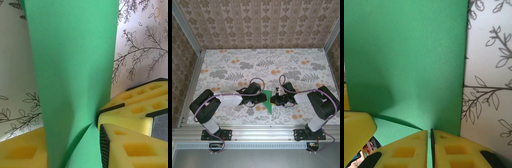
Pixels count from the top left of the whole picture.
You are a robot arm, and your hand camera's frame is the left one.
[INFO] fingertip-to-paper at (x=71, y=48) distance (m): 0.044
